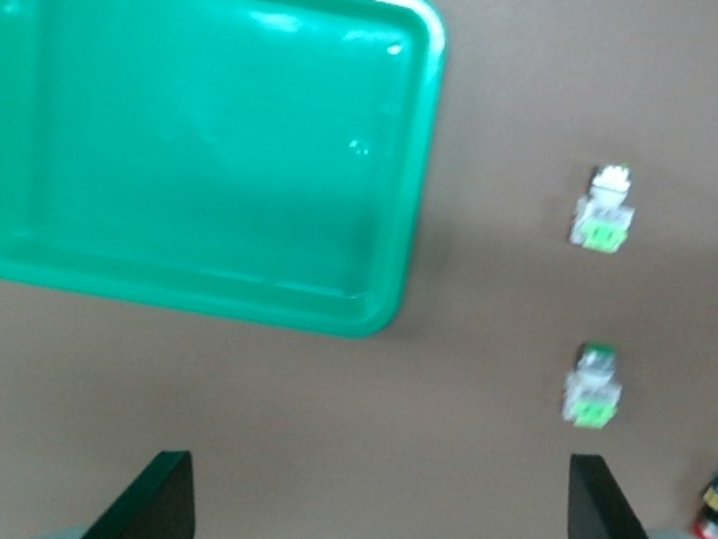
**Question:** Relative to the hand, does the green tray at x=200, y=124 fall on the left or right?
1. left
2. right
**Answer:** 1

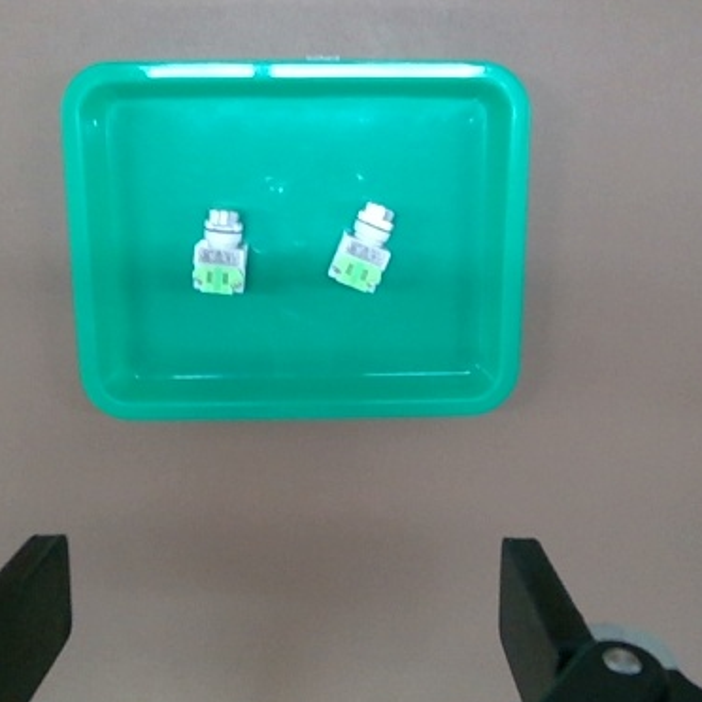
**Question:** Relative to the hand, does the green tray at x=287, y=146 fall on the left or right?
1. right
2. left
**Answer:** 2

